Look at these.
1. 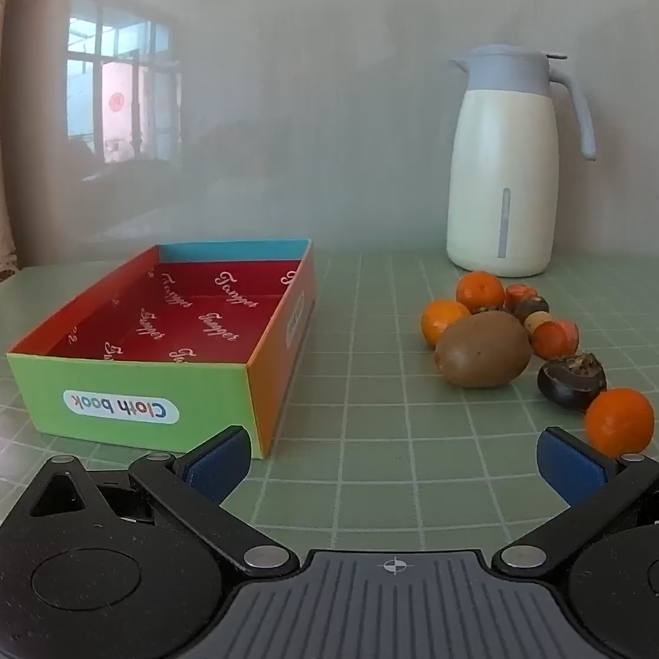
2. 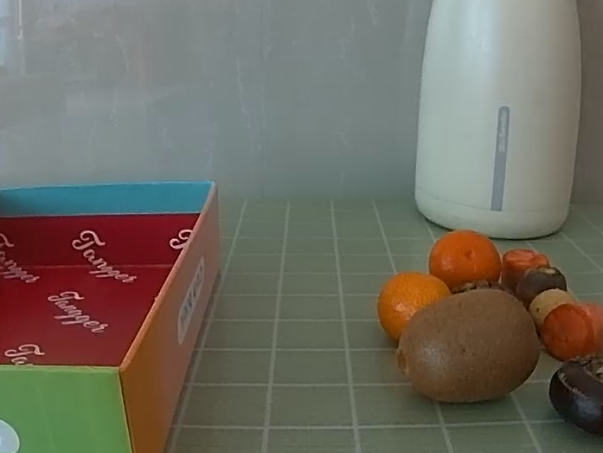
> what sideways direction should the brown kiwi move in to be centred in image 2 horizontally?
left
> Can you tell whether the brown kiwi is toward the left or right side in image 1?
right
